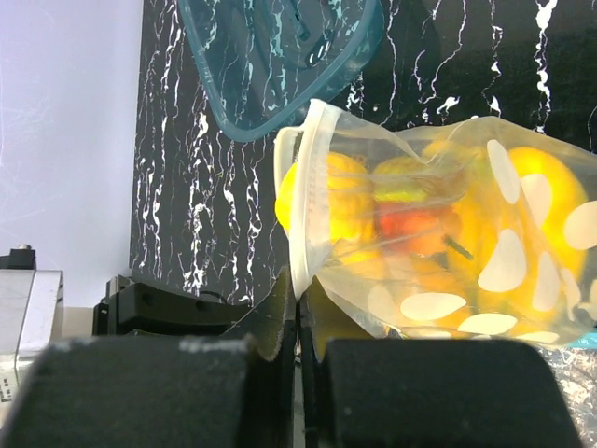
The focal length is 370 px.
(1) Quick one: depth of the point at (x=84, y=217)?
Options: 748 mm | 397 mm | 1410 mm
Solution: 748 mm
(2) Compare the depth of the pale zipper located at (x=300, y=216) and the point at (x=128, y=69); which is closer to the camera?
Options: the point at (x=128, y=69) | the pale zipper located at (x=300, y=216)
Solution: the pale zipper located at (x=300, y=216)
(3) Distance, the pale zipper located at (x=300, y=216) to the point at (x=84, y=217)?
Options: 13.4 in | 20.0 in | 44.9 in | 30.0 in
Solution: 30.0 in
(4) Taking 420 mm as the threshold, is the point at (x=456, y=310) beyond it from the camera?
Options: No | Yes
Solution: No
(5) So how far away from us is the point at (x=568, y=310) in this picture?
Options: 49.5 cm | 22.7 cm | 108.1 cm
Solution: 22.7 cm
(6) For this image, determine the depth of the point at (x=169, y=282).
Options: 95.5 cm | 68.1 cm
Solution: 68.1 cm
